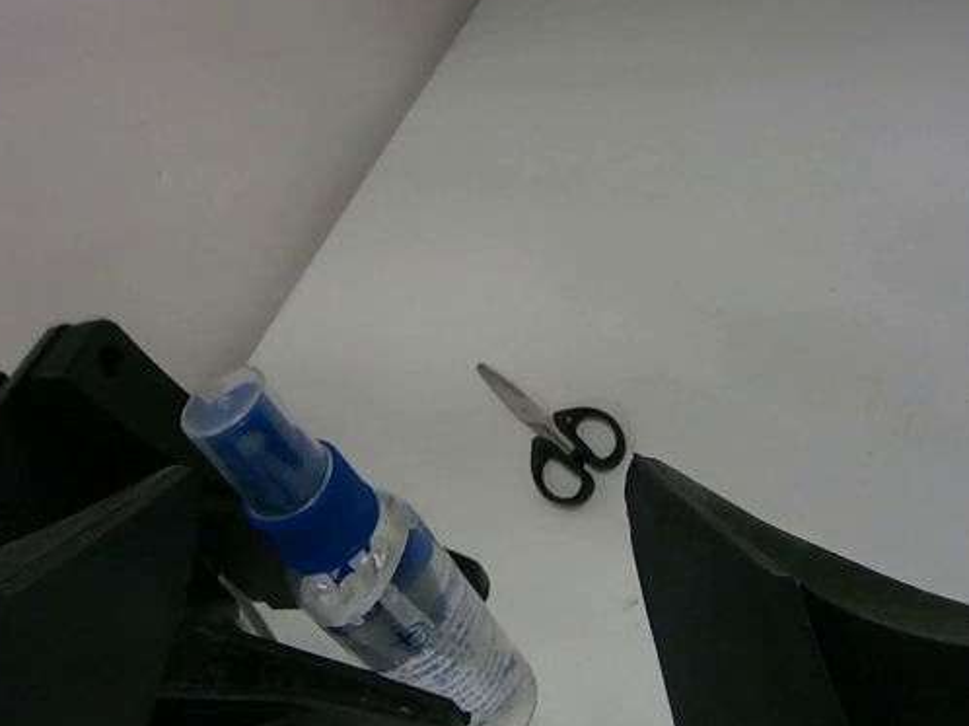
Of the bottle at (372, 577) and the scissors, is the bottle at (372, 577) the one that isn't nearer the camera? No
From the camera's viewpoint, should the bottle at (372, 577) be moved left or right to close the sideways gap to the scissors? Right
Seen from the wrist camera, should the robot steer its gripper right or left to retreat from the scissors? Left
